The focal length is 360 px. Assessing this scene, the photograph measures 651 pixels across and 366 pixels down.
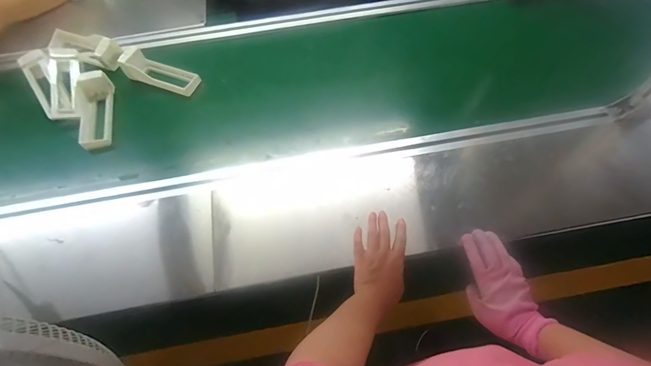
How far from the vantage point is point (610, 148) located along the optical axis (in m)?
0.676

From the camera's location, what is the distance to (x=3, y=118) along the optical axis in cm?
81.5

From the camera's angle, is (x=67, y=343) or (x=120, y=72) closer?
(x=67, y=343)

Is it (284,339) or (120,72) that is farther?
(284,339)

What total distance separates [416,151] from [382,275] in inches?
10.03

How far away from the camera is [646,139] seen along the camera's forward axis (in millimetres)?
681

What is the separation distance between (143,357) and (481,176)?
126.6cm

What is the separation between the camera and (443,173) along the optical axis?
0.638 metres

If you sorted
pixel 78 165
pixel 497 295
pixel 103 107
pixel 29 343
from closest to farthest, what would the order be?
pixel 29 343, pixel 497 295, pixel 103 107, pixel 78 165

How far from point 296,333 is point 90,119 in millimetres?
1050

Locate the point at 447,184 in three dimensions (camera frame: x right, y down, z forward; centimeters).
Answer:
(21.2, 0.2, 62.3)

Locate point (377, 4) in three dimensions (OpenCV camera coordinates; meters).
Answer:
(0.129, -0.444, 0.893)

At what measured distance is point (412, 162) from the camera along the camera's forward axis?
0.648 metres

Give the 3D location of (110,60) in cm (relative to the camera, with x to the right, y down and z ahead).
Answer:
(-47.2, -27.0, 78.9)

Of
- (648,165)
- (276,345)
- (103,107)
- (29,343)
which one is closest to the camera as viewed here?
(29,343)

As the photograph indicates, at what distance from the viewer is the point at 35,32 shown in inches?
35.41

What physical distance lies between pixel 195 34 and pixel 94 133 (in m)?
0.313

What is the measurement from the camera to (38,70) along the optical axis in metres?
0.769

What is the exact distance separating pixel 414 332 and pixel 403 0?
103.0cm

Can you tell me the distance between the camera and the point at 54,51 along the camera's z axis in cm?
75.0

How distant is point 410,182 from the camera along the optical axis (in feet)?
2.078

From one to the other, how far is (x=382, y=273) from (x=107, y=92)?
66.8cm

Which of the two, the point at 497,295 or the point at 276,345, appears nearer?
the point at 497,295
